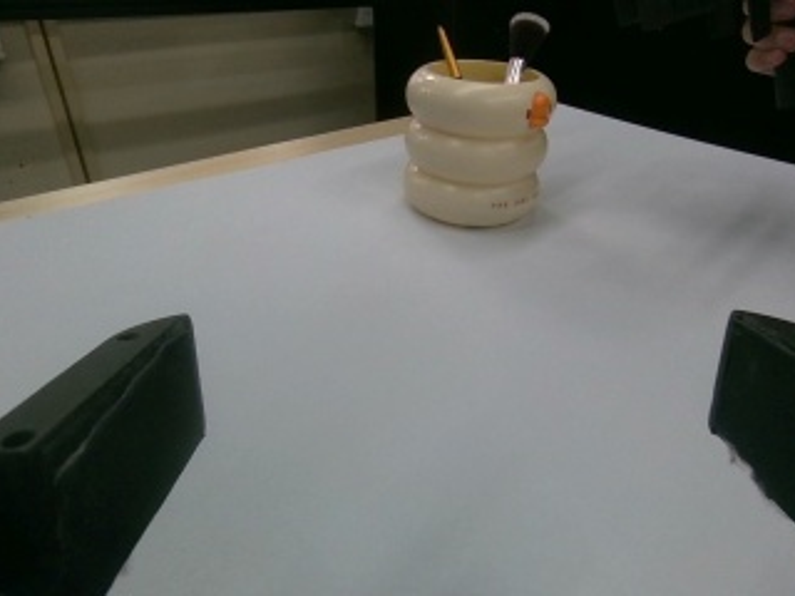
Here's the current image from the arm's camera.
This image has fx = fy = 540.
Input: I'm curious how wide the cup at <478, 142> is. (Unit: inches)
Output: Just about 3.7 in.
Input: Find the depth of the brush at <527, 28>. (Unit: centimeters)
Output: The camera is 36.8 cm from the brush at <527, 28>.
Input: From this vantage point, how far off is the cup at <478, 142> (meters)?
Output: About 0.351 m.
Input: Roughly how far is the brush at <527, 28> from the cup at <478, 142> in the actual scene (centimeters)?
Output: They're about 9.3 cm apart.
